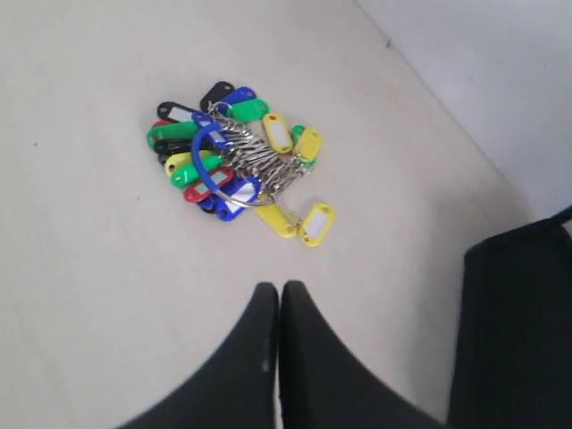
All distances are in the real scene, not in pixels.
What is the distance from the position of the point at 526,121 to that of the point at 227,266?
334 millimetres

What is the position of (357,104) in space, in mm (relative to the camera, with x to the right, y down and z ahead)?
(81, -101, 485)

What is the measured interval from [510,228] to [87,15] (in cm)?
47.5

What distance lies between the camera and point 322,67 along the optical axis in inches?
19.57

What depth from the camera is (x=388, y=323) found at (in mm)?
364

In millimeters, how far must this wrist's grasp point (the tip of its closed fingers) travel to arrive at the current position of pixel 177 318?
221

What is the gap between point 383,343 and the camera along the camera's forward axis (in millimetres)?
355

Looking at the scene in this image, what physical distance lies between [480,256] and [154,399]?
29.5cm

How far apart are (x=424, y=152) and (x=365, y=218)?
121 millimetres

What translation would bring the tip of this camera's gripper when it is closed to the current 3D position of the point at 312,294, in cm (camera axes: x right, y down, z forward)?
(2.3, 4.8, 23.8)

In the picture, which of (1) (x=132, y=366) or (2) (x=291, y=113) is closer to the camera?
(1) (x=132, y=366)

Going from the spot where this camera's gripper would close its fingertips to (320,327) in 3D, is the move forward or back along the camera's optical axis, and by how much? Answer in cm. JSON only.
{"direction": "back", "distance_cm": 2.9}

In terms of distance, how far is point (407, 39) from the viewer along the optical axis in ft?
1.763

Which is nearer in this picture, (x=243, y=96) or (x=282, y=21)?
(x=243, y=96)

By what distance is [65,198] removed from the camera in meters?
0.340

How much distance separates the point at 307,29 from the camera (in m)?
0.523

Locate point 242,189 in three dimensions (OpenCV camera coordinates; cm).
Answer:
(-3.5, -0.5, 36.8)

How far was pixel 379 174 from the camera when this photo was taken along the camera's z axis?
0.442m

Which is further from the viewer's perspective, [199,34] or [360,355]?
[199,34]

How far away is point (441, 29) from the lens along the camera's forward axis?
495mm

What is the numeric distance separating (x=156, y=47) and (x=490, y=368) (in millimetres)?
416

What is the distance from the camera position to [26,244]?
31.6 cm

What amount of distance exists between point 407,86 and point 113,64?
325 millimetres

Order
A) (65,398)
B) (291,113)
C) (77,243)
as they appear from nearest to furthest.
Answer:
(65,398)
(77,243)
(291,113)

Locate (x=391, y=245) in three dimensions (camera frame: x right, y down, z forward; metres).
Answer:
(0.097, 0.046, 0.404)

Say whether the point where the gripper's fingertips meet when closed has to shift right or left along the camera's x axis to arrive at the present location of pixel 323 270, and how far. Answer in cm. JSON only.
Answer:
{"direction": "right", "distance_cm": 3.4}

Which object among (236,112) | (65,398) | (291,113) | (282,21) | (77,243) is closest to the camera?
(65,398)
